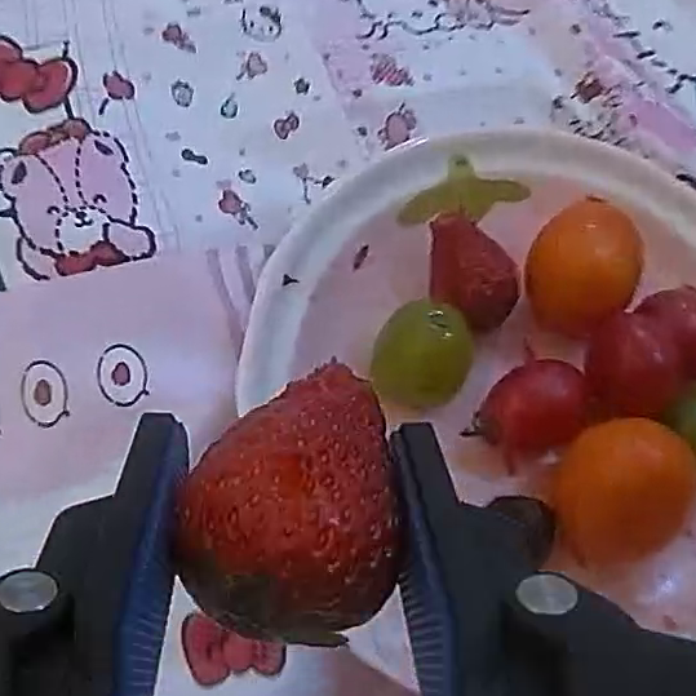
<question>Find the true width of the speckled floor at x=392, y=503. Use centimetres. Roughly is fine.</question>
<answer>No speckled floor in view, so I can't say.</answer>
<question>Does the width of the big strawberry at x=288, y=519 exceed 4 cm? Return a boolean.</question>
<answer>false</answer>
